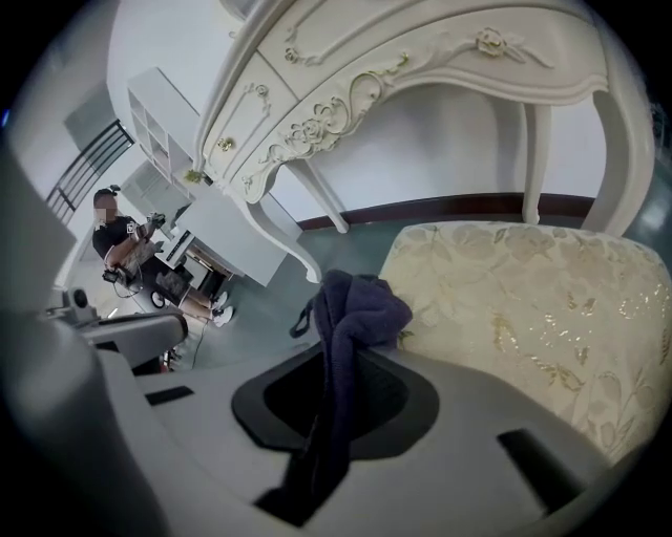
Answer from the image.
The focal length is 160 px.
Query: How much larger is the depth of the spot at pixel 411,280 than that of the spot at pixel 397,323 (cm)? A rough figure will do.
Result: by 3 centimeters
Query: How far does the spot at pixel 387,389 lie from the point of view of this shot (cm)? A rough figure will do.
Result: Roughly 6 centimeters.
Query: Camera distance of the spot at pixel 400,148 (cm)? A rough figure will do.
Result: Depth: 52 centimeters.
Query: At what distance from the camera does the spot at pixel 302,222 appear (cm)? A rough figure will do.
Result: 126 centimeters from the camera.
Query: camera to the spot at pixel 386,373 distance pls
I need it in cm. A rough figure will do.
Result: It's roughly 7 centimeters from the lens.
Query: If you stretched a string from the spot at pixel 387,389 straight to the spot at pixel 411,280, how long would it be (cm)? A rough figure will do.
Result: That's roughly 9 centimeters.
Query: Give me the direct distance from the spot at pixel 397,323 to the spot at pixel 400,148. I need it in cm. A rough figure will do.
Result: I'd say 68 centimeters.
Query: The spot at pixel 386,373 is how far from the spot at pixel 302,222 (cm)? A rough figure will do.
Result: About 130 centimeters, straight-line.
